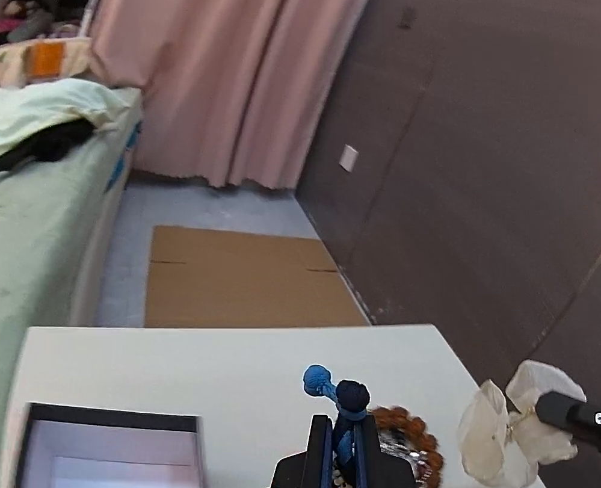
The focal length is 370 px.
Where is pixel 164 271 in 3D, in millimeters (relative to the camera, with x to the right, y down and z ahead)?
(-420, 68, 1094)

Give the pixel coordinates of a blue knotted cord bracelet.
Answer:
[345, 393]

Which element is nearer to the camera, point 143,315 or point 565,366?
point 565,366

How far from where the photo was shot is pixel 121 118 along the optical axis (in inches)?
37.00

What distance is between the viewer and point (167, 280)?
41.66 inches

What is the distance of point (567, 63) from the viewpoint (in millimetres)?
587

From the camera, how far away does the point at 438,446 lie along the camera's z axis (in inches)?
10.26

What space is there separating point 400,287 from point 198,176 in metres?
1.201

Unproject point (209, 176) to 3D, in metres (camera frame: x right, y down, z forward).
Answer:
(-0.407, -0.316, 1.623)

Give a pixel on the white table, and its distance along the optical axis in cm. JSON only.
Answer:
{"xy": [230, 363], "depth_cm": 29.2}

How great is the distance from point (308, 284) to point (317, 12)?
1.137 metres

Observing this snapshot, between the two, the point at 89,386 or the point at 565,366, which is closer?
the point at 89,386

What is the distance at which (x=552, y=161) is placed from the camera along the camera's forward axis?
0.623 meters

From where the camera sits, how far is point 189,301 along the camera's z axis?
1.009 m

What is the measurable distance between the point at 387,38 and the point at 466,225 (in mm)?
873

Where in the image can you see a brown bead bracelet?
[412,432]

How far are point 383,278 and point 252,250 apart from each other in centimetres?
48.8

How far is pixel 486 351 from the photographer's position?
2.325ft

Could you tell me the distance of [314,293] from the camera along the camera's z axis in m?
1.202

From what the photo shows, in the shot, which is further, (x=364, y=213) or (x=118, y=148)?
(x=364, y=213)
